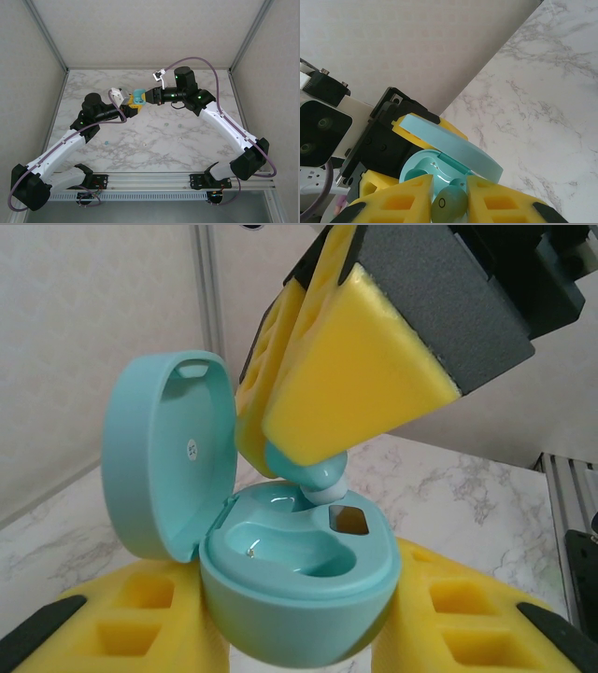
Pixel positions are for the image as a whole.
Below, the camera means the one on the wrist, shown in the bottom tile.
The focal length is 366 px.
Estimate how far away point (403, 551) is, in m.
0.076
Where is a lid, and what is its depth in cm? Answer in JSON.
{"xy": [169, 458], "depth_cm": 7.4}
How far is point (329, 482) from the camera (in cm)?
8.6
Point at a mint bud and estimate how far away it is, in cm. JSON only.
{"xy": [315, 475], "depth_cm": 8.4}
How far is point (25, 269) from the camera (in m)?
0.472
